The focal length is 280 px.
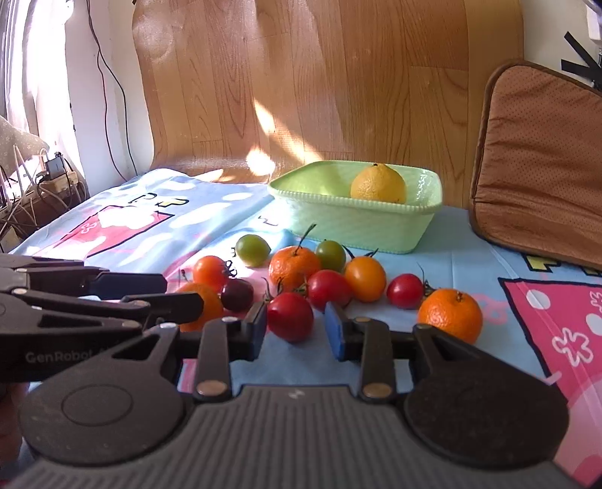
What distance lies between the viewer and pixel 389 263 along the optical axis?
9.50 inches

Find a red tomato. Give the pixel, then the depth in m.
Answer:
[290,317], 0.164 m

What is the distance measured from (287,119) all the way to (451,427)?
482mm

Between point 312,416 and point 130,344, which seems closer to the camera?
point 312,416

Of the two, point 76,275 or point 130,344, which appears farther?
point 76,275

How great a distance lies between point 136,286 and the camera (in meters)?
0.165

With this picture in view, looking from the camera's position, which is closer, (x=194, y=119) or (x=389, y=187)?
(x=389, y=187)

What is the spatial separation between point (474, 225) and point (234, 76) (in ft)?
1.534

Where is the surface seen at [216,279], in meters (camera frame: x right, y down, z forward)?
(-0.060, 0.030, 0.212)

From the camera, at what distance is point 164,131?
59.4cm

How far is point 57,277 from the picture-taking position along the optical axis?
123mm

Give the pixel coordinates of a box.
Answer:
(57, 166)

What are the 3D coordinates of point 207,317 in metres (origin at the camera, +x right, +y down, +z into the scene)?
(-0.056, 0.049, 0.170)

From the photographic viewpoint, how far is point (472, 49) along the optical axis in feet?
0.839

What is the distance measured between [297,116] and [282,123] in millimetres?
31

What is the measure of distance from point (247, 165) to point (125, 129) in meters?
0.430

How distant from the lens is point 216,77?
46.7 centimetres

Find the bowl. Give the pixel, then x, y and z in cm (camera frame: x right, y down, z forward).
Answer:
[358, 222], at (5.7, -1.7, 24.5)

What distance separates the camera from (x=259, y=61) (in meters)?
0.412

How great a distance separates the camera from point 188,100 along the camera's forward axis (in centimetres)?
51.9
